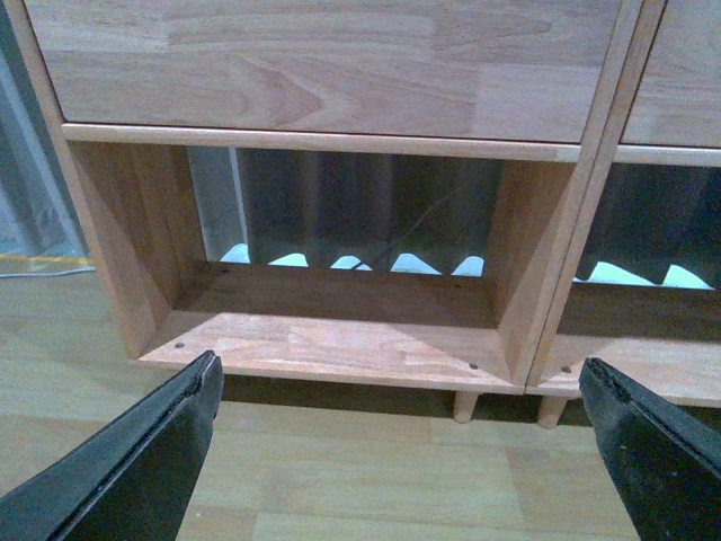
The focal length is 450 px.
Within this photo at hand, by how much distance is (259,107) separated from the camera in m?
0.449

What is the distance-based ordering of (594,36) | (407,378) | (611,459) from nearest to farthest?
(611,459)
(594,36)
(407,378)

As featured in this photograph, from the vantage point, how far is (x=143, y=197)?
63.5 cm

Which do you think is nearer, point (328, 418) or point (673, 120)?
point (673, 120)

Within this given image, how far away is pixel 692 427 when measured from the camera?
0.249 ft

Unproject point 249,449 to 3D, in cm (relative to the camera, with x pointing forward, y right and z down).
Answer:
(72.4, -17.9, 27.8)

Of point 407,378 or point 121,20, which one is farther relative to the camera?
point 407,378

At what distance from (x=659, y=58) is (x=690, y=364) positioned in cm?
48.8

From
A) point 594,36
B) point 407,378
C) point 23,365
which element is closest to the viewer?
point 594,36

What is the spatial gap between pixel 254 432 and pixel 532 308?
48.1 cm

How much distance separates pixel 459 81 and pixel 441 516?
0.563 m

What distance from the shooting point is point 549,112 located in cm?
43.2

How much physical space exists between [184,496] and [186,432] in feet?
0.045

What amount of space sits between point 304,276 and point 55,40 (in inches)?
20.40

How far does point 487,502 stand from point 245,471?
36.5 centimetres

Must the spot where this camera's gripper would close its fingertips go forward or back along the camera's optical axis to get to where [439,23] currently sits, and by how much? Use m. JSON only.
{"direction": "forward", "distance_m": 0.294}

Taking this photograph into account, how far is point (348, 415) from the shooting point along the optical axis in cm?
77.6

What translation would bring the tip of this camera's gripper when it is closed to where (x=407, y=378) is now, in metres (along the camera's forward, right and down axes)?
(0.555, 0.060, 0.126)

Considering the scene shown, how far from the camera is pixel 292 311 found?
76.8cm

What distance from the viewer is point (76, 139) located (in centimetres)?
47.7

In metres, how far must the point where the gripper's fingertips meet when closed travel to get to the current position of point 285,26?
0.402

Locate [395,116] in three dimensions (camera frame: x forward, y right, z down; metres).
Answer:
(0.443, 0.035, -0.158)

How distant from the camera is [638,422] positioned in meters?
0.082

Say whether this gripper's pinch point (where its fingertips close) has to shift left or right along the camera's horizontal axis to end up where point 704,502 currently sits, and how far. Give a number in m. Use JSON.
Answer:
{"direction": "right", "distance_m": 0.045}

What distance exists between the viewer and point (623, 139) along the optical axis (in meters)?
0.445

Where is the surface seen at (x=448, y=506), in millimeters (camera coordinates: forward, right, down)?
(645, 128, 331)

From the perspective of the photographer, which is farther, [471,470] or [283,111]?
[471,470]
